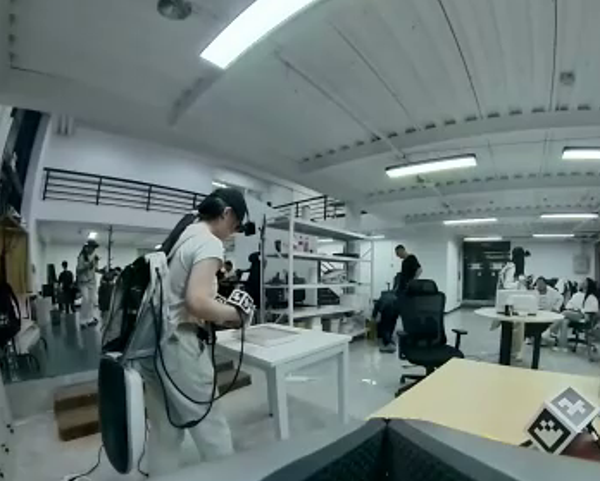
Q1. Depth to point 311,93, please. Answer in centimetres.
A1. 243.6 cm

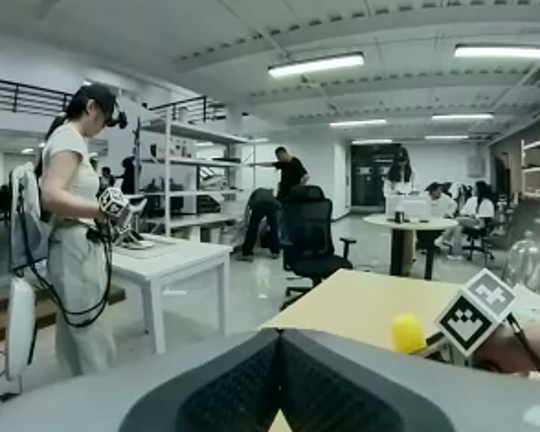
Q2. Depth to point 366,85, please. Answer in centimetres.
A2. 398.0 cm

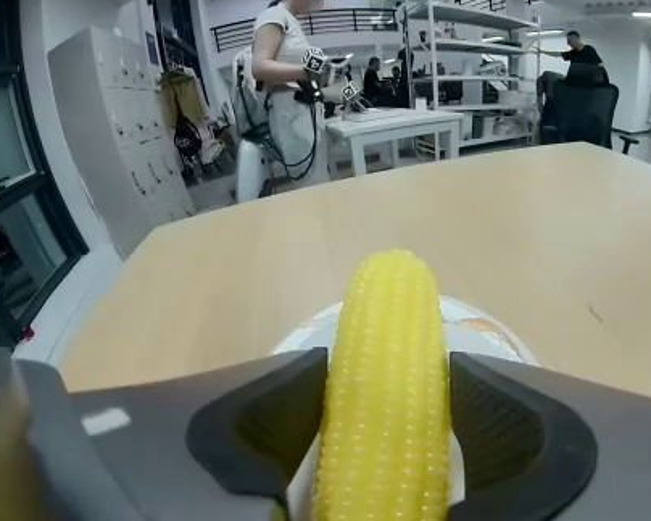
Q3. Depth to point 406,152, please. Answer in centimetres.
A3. 299.3 cm

